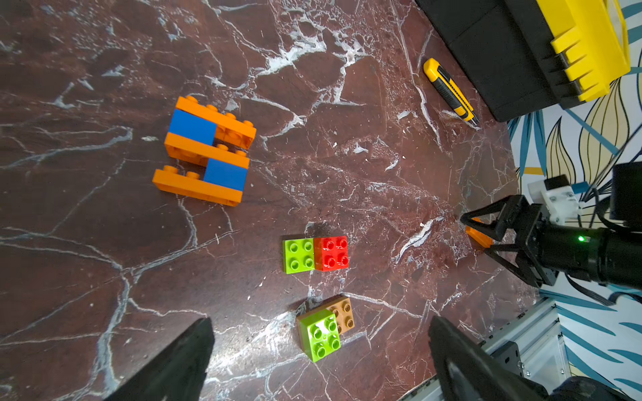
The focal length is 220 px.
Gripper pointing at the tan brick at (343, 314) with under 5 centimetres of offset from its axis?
No.
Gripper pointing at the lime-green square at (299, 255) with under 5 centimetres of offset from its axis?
No.
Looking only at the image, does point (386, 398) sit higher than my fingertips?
No.
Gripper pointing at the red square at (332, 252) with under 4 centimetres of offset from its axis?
No.
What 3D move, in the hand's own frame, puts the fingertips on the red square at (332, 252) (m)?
Right by 0.013 metres, down by 0.063 metres, forward by 0.122 metres.
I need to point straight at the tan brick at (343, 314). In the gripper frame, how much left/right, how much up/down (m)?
Right by 0.027 metres, down by 0.133 metres.
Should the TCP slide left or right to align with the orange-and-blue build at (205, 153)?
Left.
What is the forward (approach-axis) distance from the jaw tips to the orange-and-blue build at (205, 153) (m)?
0.119 metres.
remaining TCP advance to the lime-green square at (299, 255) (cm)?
12.3 centimetres.
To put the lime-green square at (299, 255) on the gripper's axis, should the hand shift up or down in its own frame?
Down.
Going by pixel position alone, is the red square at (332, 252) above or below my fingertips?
Above.
